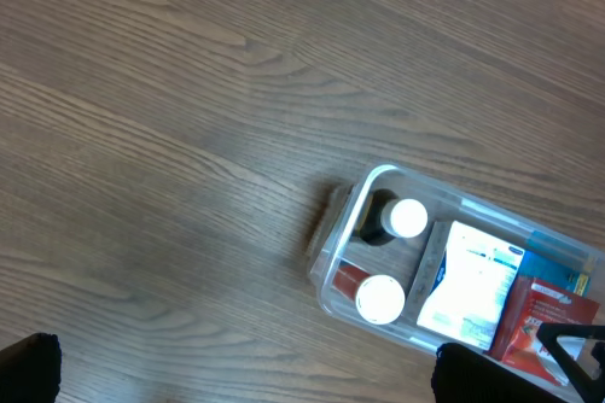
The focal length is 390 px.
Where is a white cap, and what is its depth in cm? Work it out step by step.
Position in the image: (379, 297)
Opposite edges: (355, 299), (405, 299)
Size in pixels = 405 - 355 = 50 px
Real size ≈ 3.5 cm
Distance from the camera = focal length * real size / size in pixels = 390 * 3.5 / 50 = 27.3 cm
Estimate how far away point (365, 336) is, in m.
0.42
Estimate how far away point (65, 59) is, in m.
0.38
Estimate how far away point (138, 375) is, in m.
0.40
